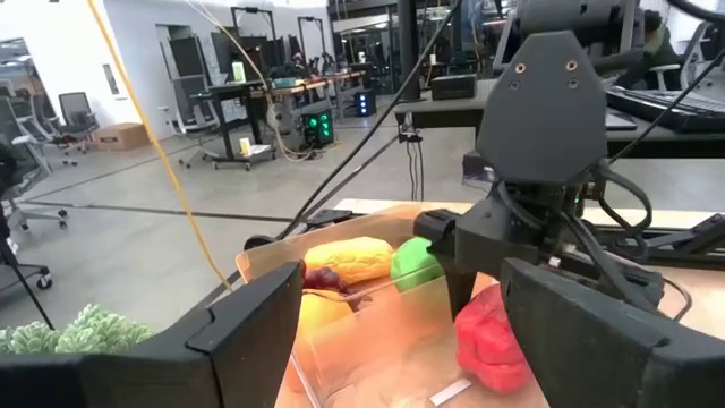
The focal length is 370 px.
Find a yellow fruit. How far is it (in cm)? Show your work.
Location: (358, 256)
Edges: (346, 240), (353, 282)
Apparent size = sqrt((353 - 346)**2 + (282 - 240)**2) = 43 px
True size ~ 5.2 cm
Depth = focal length * true size / apparent size = 370 * 5.2 / 43 = 44.7 cm
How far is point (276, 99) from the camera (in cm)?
447.4
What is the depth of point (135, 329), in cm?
25.4
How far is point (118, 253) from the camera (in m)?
2.526
